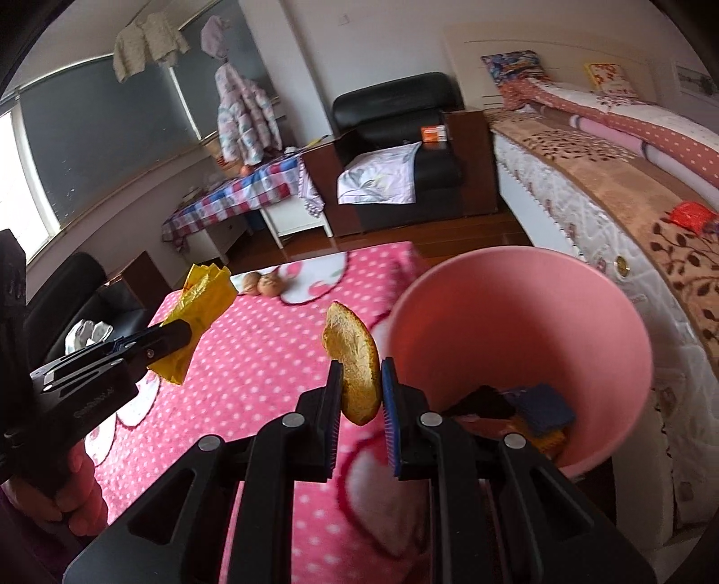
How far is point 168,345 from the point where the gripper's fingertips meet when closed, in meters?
0.124

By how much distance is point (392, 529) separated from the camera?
0.141 m

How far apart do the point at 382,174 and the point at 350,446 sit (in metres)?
1.235

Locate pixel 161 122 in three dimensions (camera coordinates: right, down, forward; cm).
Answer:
(-166.1, -144.3, 149.9)

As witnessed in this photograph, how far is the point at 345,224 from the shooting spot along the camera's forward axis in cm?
147.8

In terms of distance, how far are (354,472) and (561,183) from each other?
73.8 centimetres

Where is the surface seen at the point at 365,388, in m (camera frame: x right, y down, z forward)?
(0.002, 0.039, 0.111)

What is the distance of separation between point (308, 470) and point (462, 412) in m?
0.318

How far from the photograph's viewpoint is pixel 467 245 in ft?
3.762

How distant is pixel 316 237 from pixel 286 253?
212 mm

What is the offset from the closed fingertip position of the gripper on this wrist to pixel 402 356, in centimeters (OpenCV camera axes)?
(3.3, 1.3, 9.1)

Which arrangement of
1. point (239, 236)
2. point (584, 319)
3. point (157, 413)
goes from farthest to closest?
1. point (239, 236)
2. point (157, 413)
3. point (584, 319)

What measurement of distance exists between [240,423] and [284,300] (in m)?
0.176

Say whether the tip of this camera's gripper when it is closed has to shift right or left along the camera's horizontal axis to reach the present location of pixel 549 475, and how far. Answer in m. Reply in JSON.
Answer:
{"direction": "right", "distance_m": 0.049}

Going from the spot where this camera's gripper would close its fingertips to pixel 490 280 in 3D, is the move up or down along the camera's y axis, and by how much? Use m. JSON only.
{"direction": "up", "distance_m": 0.053}

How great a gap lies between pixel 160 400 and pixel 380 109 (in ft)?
5.816

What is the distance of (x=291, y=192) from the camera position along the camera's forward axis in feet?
4.642

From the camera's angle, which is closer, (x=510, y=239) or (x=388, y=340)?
(x=388, y=340)

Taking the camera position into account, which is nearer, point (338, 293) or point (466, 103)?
point (338, 293)

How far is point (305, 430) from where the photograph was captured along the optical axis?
0.076 meters

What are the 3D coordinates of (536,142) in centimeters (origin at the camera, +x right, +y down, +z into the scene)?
(52.8, -46.3, 61.4)

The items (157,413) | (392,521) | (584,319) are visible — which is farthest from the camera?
(157,413)

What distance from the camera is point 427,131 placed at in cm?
132.4

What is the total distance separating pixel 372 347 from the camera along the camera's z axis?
0.424 ft

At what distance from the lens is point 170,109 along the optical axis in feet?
5.092

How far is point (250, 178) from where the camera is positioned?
1376mm

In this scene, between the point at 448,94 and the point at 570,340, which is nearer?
the point at 570,340
